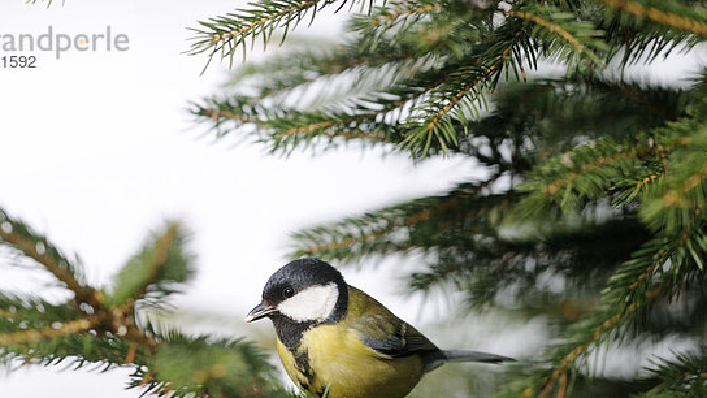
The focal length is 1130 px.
Q: Does the great tit bird measure less than 0.029 m from side to side? Write 1 for yes and 0 for no.
A: 0
Q: depth of the great tit bird
Tell me briefly.
A: Around 0.507 m.
